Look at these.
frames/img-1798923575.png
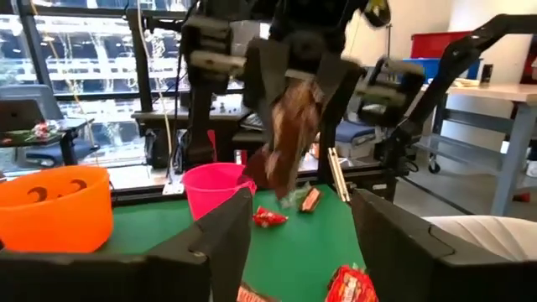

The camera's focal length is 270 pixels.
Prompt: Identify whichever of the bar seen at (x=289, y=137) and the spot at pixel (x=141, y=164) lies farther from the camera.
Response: Between the spot at pixel (x=141, y=164) and the bar seen at (x=289, y=137), the one that lies farther from the camera is the spot at pixel (x=141, y=164).

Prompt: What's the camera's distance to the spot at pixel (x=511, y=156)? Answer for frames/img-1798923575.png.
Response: The camera's distance to the spot at pixel (x=511, y=156) comes out to 166.5 cm.

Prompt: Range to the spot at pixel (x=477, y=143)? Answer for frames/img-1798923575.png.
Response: Along the camera's viewing axis, the spot at pixel (x=477, y=143) is 255.3 cm out.

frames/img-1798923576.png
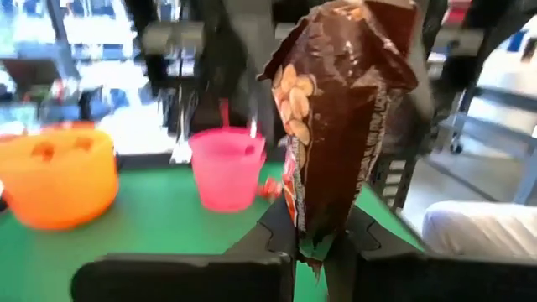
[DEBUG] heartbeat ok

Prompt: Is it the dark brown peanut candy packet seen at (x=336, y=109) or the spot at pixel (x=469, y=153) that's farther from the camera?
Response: Ranking the dark brown peanut candy packet seen at (x=336, y=109) and the spot at pixel (x=469, y=153) by depth, the farther comes out as the spot at pixel (x=469, y=153).

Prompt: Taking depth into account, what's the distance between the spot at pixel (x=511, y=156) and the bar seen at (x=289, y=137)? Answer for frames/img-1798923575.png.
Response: Straight-line distance, the spot at pixel (x=511, y=156) to the bar seen at (x=289, y=137): 210.9 cm.

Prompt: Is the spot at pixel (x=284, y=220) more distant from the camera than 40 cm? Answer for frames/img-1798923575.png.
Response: yep

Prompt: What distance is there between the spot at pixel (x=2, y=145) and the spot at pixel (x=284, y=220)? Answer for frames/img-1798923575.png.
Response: The spot at pixel (x=2, y=145) and the spot at pixel (x=284, y=220) sit about 185.8 cm from each other.

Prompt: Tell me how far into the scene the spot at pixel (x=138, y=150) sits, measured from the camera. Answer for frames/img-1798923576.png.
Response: Along the camera's viewing axis, the spot at pixel (x=138, y=150) is 73.3 cm out.

